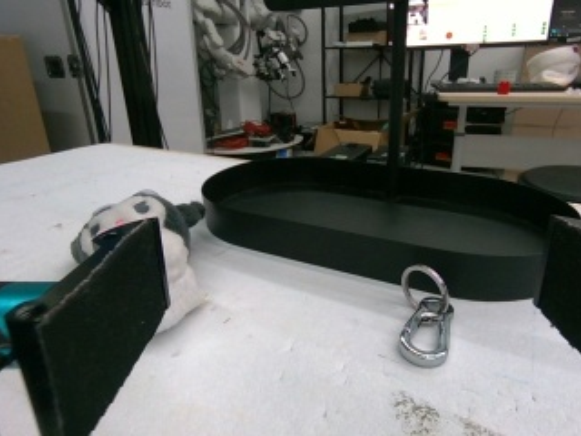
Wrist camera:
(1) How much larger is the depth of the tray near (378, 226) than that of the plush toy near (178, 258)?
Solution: Depth difference is 12.1 cm.
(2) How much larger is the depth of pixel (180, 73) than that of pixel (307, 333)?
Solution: Depth difference is 222.4 cm.
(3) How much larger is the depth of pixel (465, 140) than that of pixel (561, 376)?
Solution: Depth difference is 164.5 cm.
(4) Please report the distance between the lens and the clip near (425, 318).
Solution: Estimated at 20.4 cm.
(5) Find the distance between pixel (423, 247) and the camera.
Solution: 22.4 cm or so.
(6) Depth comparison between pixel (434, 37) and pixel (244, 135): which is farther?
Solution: Pixel (244, 135) is the more distant one.
